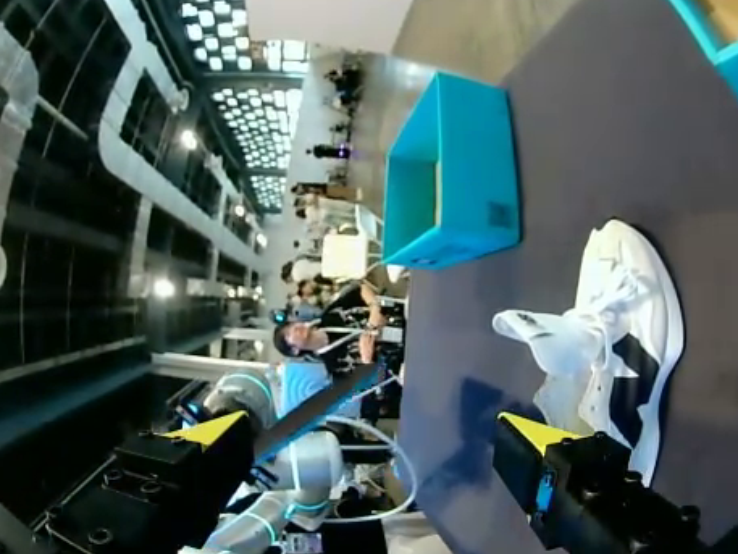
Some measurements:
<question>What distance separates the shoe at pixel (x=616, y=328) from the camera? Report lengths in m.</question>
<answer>0.229 m</answer>
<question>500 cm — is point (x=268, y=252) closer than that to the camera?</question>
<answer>no</answer>
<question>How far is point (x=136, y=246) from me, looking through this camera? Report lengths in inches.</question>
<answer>207.8 in</answer>
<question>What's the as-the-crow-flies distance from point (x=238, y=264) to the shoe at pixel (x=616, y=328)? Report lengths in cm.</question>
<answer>814.5 cm</answer>
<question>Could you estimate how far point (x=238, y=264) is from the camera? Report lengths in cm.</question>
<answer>766.1 cm</answer>
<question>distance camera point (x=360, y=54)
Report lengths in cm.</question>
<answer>585.1 cm</answer>
